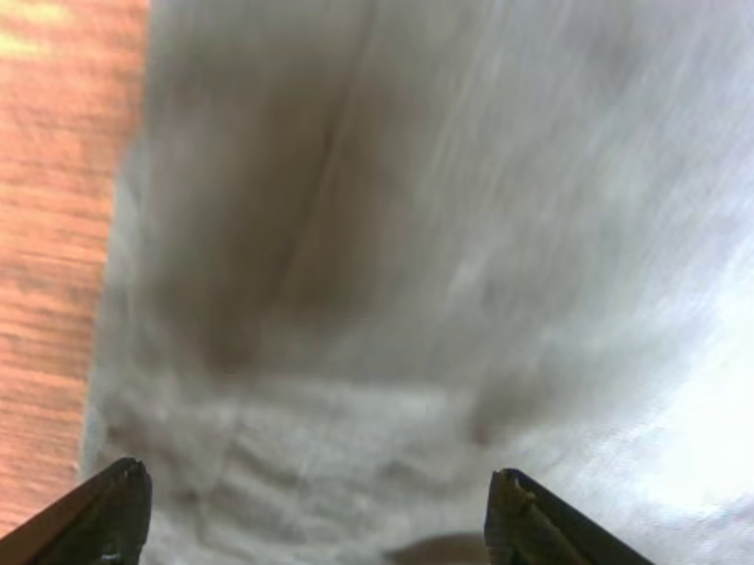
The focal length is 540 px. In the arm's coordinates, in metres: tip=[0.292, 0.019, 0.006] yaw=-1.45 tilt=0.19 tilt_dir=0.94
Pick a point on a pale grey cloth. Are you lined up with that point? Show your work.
Pale grey cloth: at (479, 232)
Spot straight below the gripper: (330, 430)
Gap right in the picture ≈ 0.026 m
Gap up in the picture ≈ 0.043 m
Picture right, in the arm's axes = (cos(yaw), sin(yaw)) = (cos(-1.45), sin(-1.45)) = (0.121, -0.993)
Picture up, in the arm's axes = (-sin(yaw), cos(yaw)) = (0.993, 0.121)
Move = gap right × picture right + gap up × picture up = 0.026 × (0.121, -0.993) + 0.043 × (0.993, 0.121) = (0.046, -0.021) m
Goal = tip + move = (0.292, 0.019) + (0.046, -0.021) = (0.338, -0.002) m
Distance to move = √(0.046² + (-0.021)²) = 0.051 m
Lined up (within 0.02 m)? 0.051 ≥ 0.02, so no
